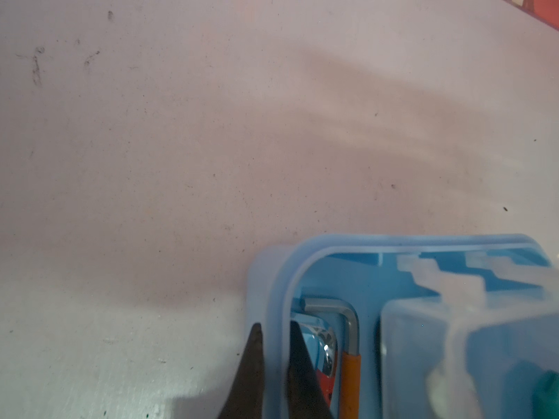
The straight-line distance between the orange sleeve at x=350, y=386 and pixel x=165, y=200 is 0.15m.
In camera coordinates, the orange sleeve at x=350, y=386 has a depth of 0.14m.
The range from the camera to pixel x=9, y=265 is 0.11m.
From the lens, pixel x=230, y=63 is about 0.16m away.
